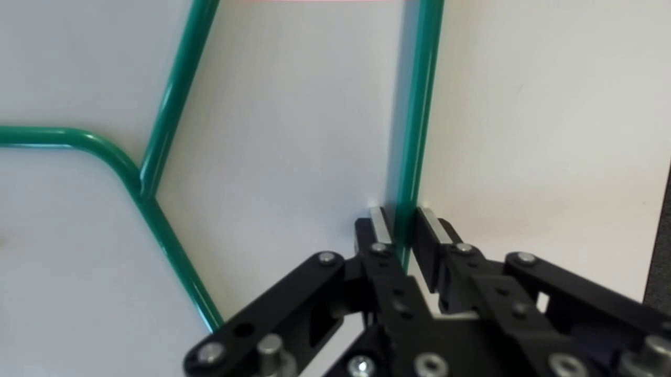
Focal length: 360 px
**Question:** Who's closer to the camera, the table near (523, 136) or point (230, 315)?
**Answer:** The table near (523, 136)

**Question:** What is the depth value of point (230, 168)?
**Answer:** About 15.7 centimetres

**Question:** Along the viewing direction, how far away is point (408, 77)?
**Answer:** About 14.5 centimetres

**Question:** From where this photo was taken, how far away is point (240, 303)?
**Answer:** About 18.0 centimetres

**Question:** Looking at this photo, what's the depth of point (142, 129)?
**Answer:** About 14.9 centimetres

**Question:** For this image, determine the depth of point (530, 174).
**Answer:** About 15.9 centimetres

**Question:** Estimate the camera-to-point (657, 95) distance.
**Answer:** About 14.9 centimetres

